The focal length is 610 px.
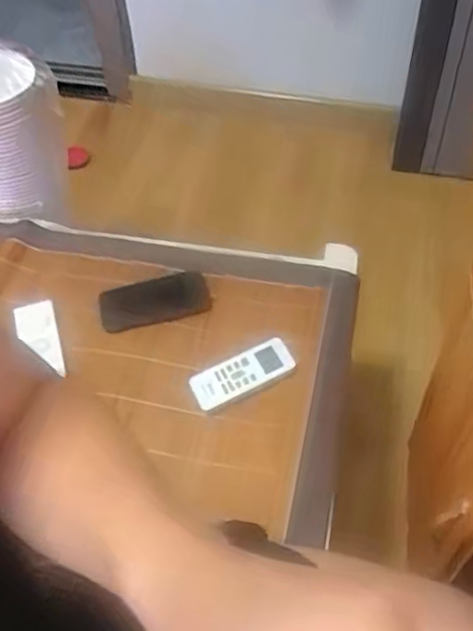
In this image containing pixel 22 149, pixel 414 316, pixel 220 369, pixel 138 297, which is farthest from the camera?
pixel 414 316

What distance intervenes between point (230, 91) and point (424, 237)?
2.335 ft

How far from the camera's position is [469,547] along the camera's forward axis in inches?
21.55

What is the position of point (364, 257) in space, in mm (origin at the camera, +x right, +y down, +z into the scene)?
(401, -182, 1880)

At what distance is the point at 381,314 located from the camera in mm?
1934

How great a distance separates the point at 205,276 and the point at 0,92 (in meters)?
0.406

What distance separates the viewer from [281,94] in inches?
70.21

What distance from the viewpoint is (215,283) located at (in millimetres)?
905

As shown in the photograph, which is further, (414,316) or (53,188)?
(414,316)

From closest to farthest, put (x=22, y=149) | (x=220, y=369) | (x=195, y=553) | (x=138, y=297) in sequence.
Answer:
1. (x=195, y=553)
2. (x=220, y=369)
3. (x=138, y=297)
4. (x=22, y=149)

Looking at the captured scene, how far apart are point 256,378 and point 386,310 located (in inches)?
48.77

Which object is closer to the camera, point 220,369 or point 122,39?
point 220,369

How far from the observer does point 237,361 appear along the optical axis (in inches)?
30.95

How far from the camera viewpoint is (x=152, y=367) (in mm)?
807

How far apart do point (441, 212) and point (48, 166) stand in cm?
108.7

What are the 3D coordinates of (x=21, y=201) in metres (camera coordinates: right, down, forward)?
(-0.337, -0.180, 1.022)

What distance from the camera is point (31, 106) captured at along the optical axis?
0.984m

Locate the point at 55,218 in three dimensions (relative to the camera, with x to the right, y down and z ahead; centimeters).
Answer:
(-28.9, -15.6, 103.1)

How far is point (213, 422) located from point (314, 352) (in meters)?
0.196

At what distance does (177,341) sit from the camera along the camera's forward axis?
0.939m

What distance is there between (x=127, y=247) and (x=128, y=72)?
1.194 m

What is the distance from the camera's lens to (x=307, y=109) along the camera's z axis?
1696 millimetres

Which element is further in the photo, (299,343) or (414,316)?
(414,316)
